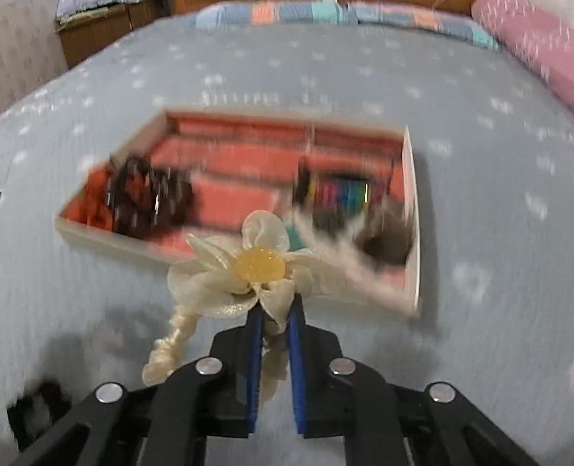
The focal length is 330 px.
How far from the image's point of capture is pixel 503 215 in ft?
0.97

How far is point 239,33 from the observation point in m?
0.97

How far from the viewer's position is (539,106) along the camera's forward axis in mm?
536

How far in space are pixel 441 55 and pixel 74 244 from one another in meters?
0.99

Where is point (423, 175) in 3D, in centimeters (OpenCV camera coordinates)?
(15.7, -6.4, 34.7)

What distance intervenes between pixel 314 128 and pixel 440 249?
0.21m

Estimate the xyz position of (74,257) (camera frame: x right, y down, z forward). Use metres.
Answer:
(-0.209, 0.027, 0.273)

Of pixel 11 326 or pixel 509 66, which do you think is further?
pixel 509 66

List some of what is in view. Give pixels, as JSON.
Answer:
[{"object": "cream flower scrunchie", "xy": [241, 273]}]

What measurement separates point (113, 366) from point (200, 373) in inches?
6.96

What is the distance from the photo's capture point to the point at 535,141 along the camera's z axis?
1.365 ft

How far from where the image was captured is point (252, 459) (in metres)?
0.16

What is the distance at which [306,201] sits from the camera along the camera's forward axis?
0.803 ft

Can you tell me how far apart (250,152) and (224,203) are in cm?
9.5

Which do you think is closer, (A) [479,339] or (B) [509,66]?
(A) [479,339]

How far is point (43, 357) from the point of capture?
0.20 metres

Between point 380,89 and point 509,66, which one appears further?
point 509,66

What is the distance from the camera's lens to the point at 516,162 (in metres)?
0.37
